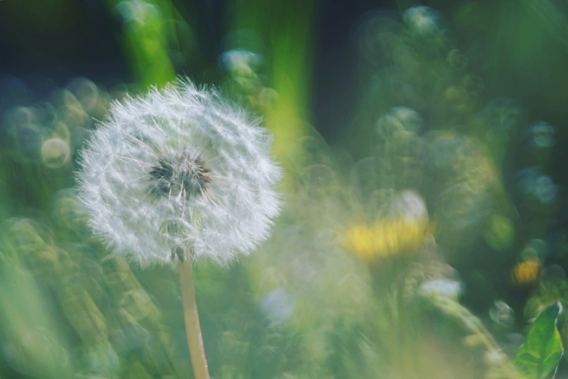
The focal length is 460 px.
object length the dark center of seed head at [180, 177]: 1.3 cm
the dark center of seed head at [180, 177] depth from viewpoint: 9.8 cm
